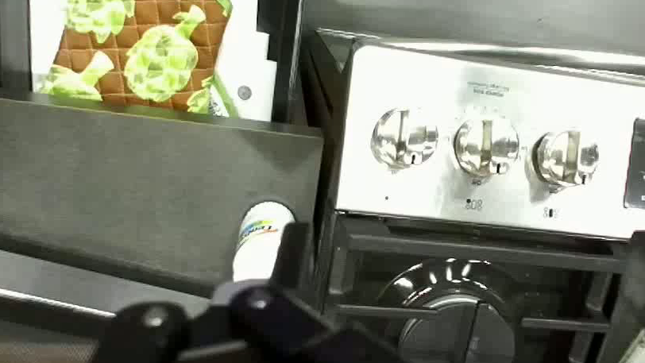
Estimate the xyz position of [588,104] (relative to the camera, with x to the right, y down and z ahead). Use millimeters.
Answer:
(223, -65, 475)

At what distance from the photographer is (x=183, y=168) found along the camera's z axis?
0.526 meters

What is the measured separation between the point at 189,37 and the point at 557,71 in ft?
1.089

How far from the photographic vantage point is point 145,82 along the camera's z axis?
0.565 m

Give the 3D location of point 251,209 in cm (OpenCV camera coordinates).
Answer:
(-6.5, 2.6, 54.0)

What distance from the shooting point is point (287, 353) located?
96mm

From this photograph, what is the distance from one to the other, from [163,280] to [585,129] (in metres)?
0.400

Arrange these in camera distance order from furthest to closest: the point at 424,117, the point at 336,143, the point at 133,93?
1. the point at 133,93
2. the point at 336,143
3. the point at 424,117

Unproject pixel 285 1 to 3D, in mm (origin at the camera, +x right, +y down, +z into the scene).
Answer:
(-38, -187, 612)

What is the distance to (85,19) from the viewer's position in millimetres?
547

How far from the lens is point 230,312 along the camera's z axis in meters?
0.114

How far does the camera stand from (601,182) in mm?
482

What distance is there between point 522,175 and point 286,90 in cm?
25.9

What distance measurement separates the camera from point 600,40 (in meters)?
1.315

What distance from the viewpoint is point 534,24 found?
4.261ft

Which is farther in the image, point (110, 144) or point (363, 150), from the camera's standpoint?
point (110, 144)

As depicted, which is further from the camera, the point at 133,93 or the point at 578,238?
the point at 133,93

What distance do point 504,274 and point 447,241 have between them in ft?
0.301

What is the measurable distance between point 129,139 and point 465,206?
29.1 cm

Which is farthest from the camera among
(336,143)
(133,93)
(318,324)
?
(133,93)

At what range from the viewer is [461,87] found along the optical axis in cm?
46.4

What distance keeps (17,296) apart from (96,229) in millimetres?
88

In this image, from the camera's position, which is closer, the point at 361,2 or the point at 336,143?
the point at 336,143
